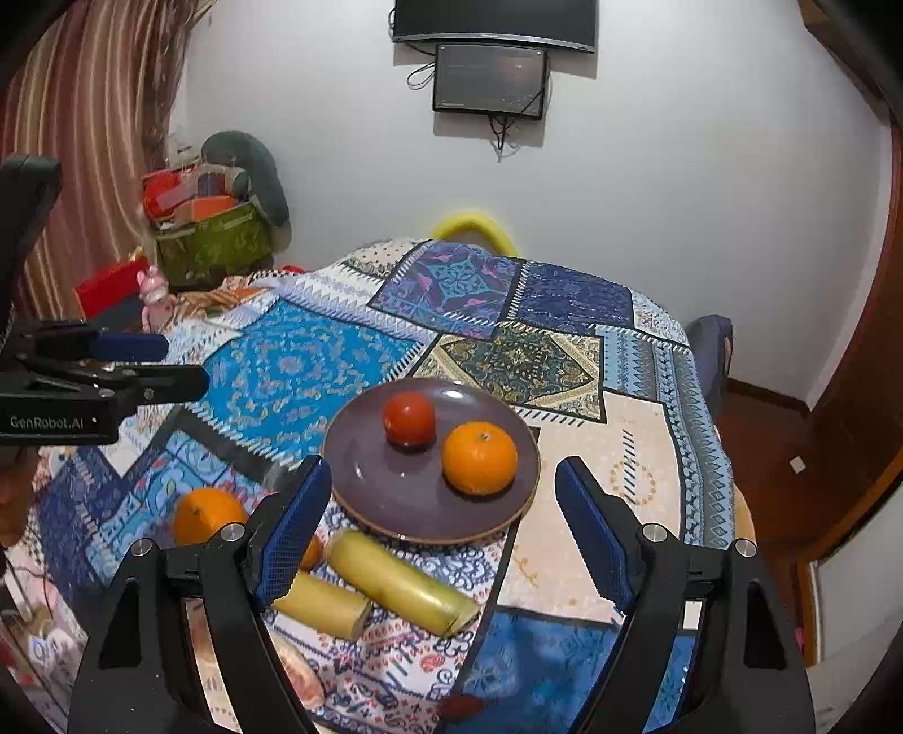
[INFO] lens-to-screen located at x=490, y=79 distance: 0.864 m
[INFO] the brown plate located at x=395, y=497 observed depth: 0.276 m
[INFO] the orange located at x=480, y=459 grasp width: 0.062 m
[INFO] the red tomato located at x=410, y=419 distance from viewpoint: 0.301 m
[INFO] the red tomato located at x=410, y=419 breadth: 0.047 m
